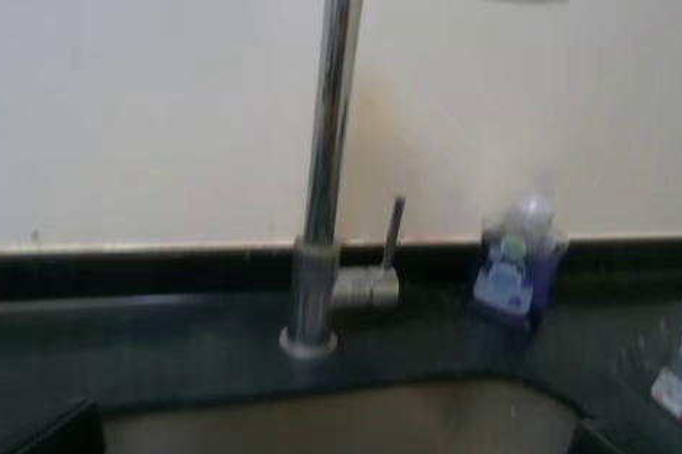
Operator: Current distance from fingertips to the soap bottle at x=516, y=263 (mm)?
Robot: It's 396 mm.
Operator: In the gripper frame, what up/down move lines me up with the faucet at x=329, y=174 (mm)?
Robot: The up/down offset of the faucet at x=329, y=174 from the tool axis, in the gripper's own frame, is 29 mm down.
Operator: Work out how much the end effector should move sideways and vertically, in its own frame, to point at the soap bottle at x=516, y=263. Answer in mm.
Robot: It's 167 mm right and 138 mm down in the gripper's frame.
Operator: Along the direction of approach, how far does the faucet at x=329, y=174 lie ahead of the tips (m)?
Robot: 0.257 m forward.
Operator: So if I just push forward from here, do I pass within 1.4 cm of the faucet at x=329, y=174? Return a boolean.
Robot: false
